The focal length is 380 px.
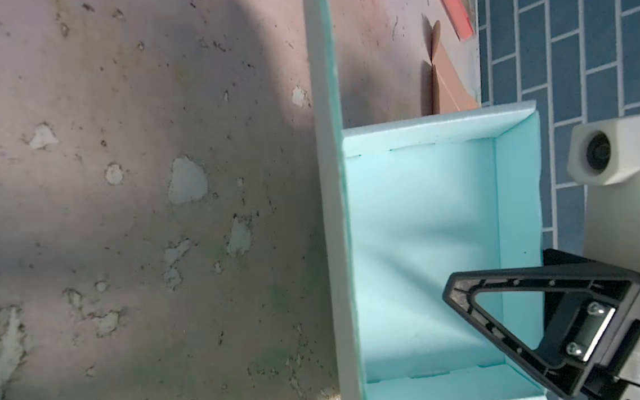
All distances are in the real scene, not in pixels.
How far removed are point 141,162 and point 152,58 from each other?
0.128 ft

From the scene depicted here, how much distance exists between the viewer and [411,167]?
10.18 inches

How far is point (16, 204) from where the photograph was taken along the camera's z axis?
0.325ft

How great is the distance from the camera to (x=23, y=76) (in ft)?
0.358

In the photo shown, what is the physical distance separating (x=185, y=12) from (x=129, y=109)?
0.053 meters

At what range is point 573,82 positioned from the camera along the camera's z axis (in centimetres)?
72.5

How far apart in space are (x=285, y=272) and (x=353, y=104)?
0.144 metres

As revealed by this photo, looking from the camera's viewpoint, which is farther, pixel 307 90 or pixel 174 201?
pixel 307 90

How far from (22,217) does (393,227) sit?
20.1 centimetres

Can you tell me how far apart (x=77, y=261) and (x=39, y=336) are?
0.024 metres

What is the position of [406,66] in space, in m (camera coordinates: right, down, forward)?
(0.076, -0.112, 0.408)

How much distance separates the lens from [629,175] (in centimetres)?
23.0

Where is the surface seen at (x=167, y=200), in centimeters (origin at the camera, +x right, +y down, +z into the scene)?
(-6.0, 0.0, 14.4)

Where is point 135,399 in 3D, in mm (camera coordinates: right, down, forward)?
(-65, 65, 117)

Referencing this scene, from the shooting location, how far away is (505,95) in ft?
2.544

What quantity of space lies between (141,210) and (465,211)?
0.660ft

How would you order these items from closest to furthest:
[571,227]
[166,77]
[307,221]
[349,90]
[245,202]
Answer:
1. [166,77]
2. [245,202]
3. [307,221]
4. [349,90]
5. [571,227]

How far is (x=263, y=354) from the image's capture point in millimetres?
177

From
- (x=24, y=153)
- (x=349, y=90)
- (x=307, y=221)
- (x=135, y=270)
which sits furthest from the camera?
(x=349, y=90)

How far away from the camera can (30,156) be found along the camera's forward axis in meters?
0.105

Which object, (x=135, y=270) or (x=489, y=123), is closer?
(x=135, y=270)

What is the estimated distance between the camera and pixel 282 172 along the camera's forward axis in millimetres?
211

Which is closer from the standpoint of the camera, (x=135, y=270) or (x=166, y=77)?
(x=135, y=270)
